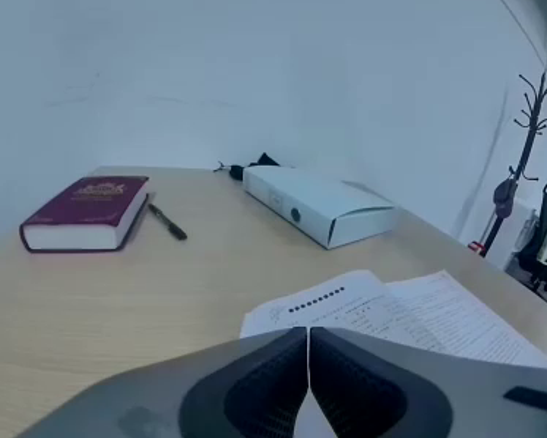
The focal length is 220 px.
> Pixel <296, 308> and pixel <180, 154>: which is further from the camera?
pixel <180, 154>
> depth of pixel <380, 229>
441 mm
> Range to pixel <231, 177>?
673 mm
